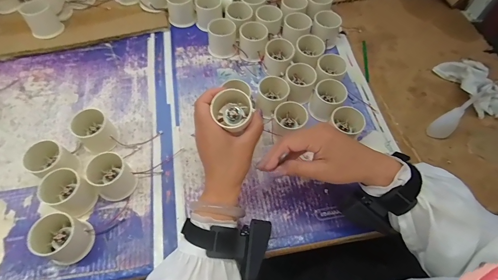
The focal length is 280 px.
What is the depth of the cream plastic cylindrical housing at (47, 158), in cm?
40.4
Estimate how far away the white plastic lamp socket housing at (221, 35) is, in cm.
53.0
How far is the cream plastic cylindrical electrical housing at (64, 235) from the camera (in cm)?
35.5
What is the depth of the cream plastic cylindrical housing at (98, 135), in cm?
43.0
